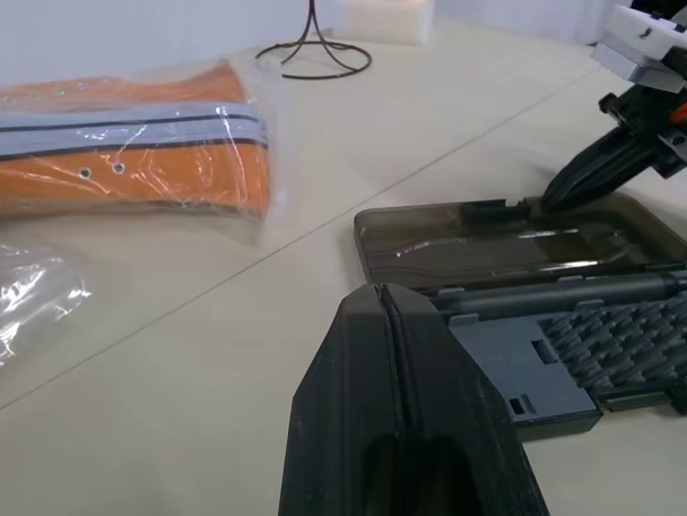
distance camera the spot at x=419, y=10 About 0.630 meters.
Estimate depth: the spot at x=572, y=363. About 0.207 meters.
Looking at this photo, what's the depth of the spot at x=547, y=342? About 0.215 meters.
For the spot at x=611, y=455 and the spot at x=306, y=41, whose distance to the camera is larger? The spot at x=306, y=41.
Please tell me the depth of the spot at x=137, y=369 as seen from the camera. About 0.217 meters.
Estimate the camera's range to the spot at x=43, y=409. About 0.200 meters.
